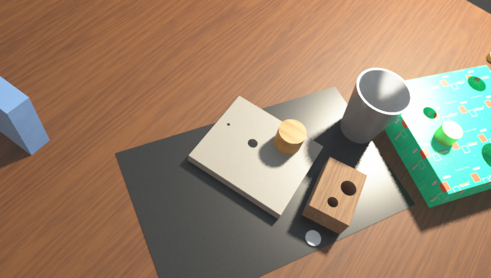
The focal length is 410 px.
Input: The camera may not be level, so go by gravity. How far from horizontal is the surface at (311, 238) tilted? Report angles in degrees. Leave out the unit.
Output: 0
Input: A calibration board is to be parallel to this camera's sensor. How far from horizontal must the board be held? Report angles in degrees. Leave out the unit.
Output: 32
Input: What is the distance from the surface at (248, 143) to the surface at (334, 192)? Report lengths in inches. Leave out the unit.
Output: 6
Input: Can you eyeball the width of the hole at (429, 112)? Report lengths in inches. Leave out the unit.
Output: 1
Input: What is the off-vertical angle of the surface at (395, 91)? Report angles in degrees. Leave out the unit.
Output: 7
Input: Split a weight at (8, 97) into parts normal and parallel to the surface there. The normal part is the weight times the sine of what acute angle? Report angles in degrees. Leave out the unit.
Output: 90
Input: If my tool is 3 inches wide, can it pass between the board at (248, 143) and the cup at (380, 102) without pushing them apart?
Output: No
